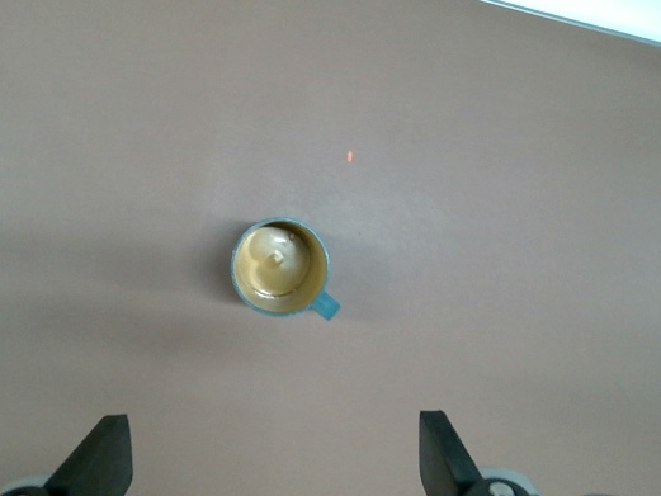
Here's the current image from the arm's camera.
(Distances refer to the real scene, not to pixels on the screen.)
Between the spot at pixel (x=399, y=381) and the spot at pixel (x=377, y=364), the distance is 1.1 in.
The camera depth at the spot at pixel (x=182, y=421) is 18.9 in.
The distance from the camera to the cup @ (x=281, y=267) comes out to 19.4 in.
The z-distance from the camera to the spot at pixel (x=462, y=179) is 20.6 in.
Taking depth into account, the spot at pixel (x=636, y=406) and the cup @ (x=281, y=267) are 16.7 in apart.
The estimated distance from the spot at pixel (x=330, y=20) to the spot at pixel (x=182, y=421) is 17.0 in.
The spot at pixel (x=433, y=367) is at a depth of 20.5 in.
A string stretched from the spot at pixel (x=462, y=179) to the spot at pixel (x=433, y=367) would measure 7.8 in.
